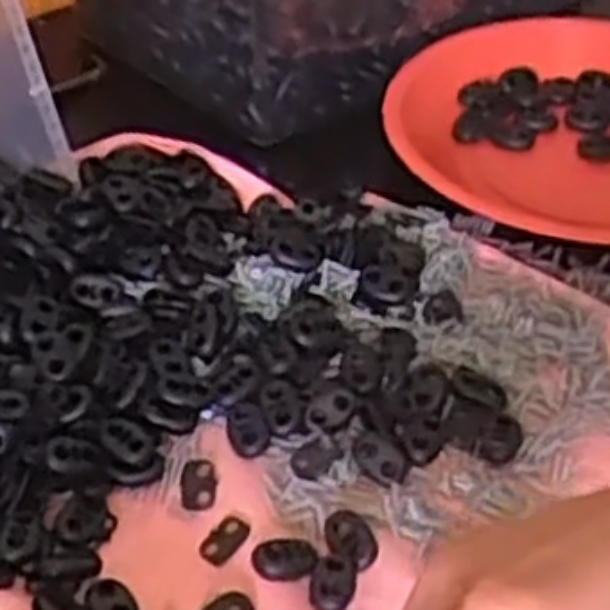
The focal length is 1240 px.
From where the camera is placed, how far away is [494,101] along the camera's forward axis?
63.0cm

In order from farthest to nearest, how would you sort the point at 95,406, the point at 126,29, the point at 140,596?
the point at 126,29 → the point at 95,406 → the point at 140,596

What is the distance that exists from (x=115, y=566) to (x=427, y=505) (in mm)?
110

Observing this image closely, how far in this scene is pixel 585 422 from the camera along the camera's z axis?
1.534 feet

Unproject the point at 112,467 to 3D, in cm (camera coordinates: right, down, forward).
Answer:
(-6.8, 5.7, 43.6)

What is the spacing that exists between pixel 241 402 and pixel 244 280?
67 millimetres

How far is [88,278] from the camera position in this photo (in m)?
0.492

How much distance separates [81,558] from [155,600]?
2.8cm

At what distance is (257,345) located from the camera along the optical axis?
47.7 cm

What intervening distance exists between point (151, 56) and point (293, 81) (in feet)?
0.340

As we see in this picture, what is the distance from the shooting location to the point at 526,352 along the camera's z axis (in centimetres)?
49.5

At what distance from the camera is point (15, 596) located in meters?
0.398

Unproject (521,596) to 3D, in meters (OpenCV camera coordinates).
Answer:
(0.043, 0.058, 0.249)

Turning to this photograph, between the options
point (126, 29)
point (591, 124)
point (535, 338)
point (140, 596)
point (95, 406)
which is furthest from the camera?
point (126, 29)

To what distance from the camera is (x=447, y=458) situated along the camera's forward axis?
45.2cm

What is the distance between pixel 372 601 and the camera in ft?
1.335

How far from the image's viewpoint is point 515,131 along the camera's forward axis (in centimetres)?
61.8

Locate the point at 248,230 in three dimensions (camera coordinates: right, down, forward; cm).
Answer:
(-2.4, -3.2, 53.2)

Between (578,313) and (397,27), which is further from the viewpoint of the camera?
(397,27)

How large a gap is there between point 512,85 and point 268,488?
301 mm

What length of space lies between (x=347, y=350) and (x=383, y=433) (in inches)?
1.58

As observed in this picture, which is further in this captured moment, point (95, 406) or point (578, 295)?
point (578, 295)
